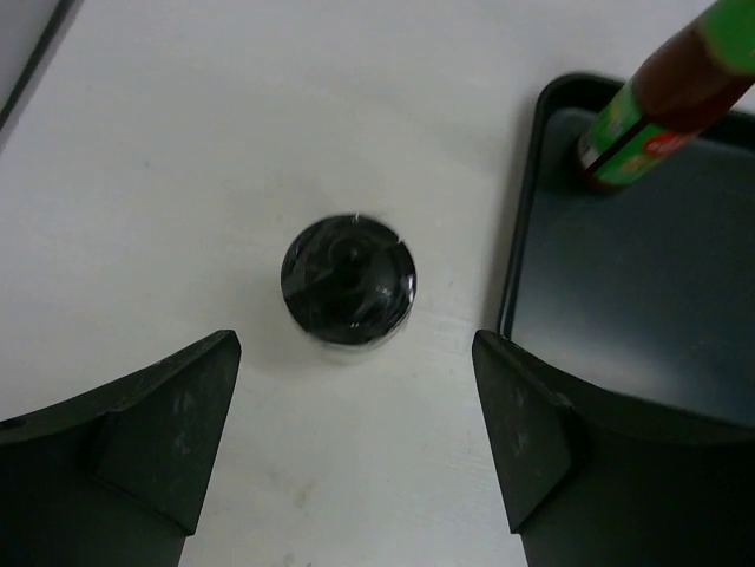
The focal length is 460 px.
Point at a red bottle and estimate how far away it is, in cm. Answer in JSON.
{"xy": [693, 79], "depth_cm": 23.4}
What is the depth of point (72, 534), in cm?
7.1
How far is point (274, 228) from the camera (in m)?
0.33
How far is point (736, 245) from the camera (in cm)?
34.0
